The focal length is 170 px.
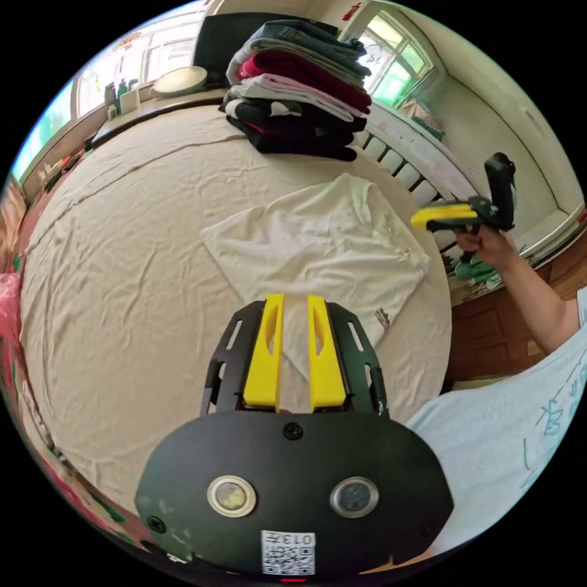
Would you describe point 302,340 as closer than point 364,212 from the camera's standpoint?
Yes

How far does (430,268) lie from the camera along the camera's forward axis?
41.5cm

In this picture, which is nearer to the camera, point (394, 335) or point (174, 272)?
point (174, 272)

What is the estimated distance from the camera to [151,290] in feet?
0.633

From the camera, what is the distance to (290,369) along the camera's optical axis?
0.217 meters

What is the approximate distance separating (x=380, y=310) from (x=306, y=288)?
146 mm

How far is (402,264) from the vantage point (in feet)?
1.145

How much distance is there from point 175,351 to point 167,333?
0.086ft

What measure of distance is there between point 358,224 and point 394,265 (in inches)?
4.73

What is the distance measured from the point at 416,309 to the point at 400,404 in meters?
0.205

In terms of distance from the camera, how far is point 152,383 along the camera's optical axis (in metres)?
0.160

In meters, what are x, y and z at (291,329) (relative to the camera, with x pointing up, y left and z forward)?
(-0.042, 0.006, 0.235)

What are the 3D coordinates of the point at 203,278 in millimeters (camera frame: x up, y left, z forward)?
(29, 130, 221)

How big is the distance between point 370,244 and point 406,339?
20.8cm

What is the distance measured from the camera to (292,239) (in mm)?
287

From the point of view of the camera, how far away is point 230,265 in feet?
0.775

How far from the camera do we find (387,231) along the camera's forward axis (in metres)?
0.357

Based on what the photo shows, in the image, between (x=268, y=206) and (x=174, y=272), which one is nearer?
(x=174, y=272)

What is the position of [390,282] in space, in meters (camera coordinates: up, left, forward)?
(0.035, -0.195, 0.327)

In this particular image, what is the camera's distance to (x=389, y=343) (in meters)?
0.283

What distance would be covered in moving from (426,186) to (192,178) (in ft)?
3.765
